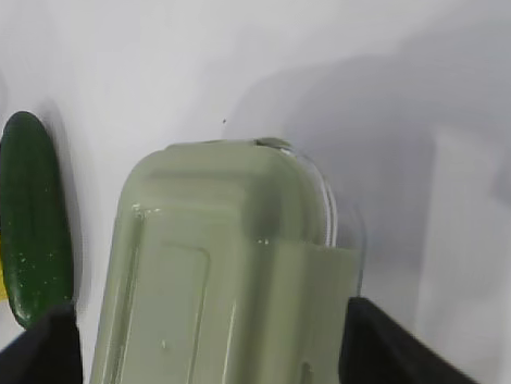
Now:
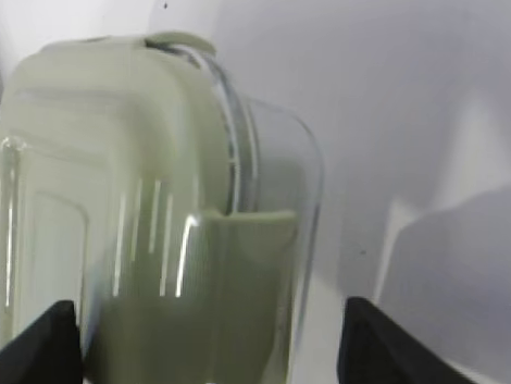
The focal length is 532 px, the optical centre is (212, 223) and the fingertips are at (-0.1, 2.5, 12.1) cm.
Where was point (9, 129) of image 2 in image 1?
[138, 198]
